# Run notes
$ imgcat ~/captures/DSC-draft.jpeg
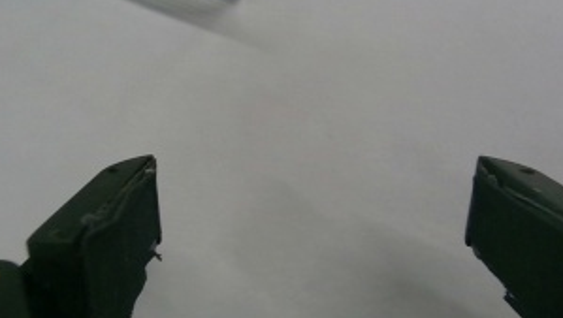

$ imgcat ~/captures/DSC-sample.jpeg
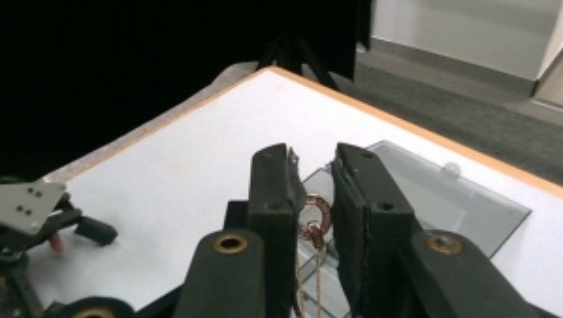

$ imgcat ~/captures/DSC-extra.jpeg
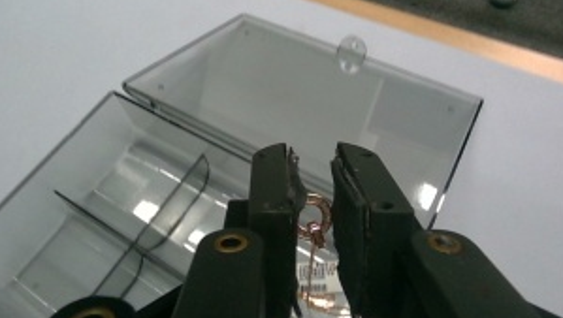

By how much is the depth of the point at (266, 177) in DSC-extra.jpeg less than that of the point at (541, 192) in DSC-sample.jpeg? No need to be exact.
14 inches.
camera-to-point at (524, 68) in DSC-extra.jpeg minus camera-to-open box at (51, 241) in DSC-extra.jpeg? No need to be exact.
~2 inches.
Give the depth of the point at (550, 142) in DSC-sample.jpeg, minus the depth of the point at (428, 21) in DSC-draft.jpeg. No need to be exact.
50 inches.
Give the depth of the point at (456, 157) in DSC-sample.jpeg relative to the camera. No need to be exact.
~20 inches.
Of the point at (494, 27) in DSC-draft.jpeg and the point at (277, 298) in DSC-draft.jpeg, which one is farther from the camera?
The point at (494, 27) in DSC-draft.jpeg.
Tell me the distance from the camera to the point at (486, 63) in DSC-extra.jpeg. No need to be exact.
~11 inches.
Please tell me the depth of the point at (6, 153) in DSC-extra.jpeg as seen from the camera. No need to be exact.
~11 inches.
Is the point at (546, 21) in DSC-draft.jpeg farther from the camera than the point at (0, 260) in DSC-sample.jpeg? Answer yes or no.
No.
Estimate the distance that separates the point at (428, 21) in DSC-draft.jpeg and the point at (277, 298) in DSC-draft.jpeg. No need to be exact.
~5 inches.
